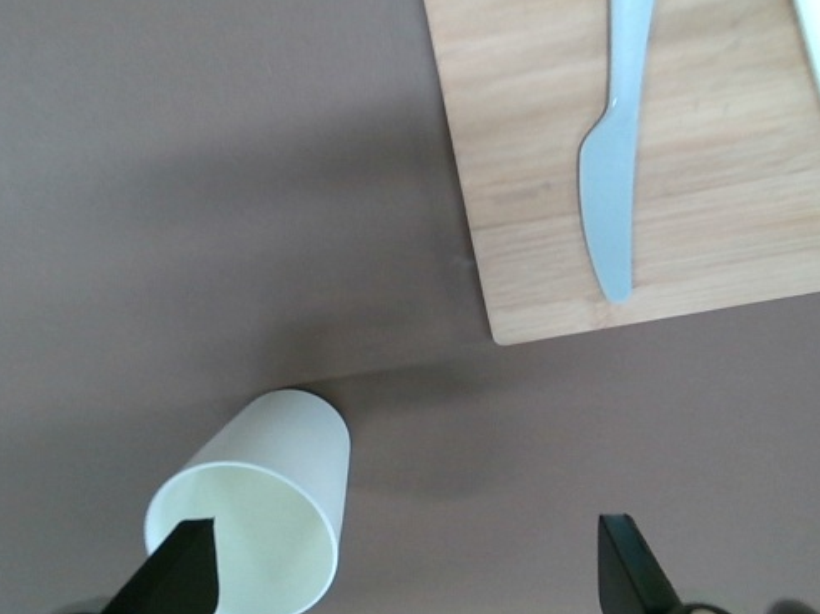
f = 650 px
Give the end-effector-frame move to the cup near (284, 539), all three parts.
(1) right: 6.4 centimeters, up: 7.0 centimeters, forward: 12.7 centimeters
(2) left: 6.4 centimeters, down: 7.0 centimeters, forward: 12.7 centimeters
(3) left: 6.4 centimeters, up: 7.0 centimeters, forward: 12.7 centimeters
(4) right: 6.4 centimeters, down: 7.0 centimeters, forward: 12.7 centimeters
(2) left: 6.4 centimeters, down: 7.0 centimeters, forward: 12.7 centimeters
